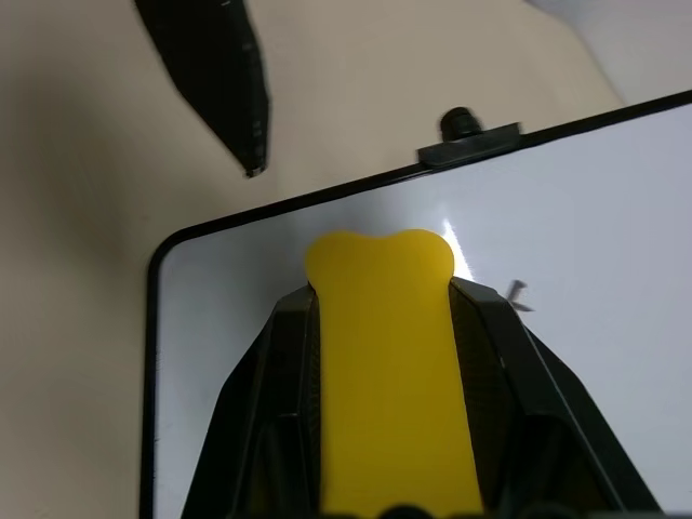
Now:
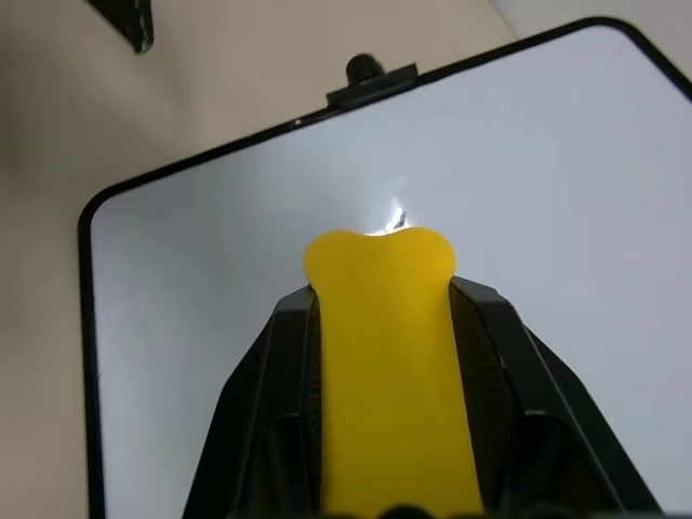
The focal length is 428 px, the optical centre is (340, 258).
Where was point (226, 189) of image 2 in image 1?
[303, 244]
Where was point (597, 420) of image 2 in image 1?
on the gripper
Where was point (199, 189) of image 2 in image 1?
[275, 241]
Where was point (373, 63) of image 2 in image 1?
[471, 120]
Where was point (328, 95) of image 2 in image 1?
[419, 151]
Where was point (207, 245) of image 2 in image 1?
hidden
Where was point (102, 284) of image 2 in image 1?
[167, 335]
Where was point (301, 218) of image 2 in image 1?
hidden
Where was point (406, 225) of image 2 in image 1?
hidden
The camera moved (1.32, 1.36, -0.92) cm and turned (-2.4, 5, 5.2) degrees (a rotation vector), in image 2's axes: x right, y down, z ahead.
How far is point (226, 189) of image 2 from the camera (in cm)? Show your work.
In image 1: (303, 244)
Lens distortion: small
Without the rotation = (303, 244) rotated by (2.4, -5, -5.2) degrees = (263, 231)
Parallax in y = 231 − 189 = 42 px
Pixels from centre = 231 − 258 = -27 px
Depth = (focal length × move down − pixels from centre × move ahead) ÷ parallax = (428 × 1.36 − (-27) × (-0.92)) ÷ 42 = (582.08 − 24.84) ÷ 42 = 557.24 ÷ 42 = 13.3 cm
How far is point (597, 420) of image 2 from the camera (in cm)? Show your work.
In image 1: it moves with the camera, so can't triangulate
Depth by eye ≈ 6.1 cm
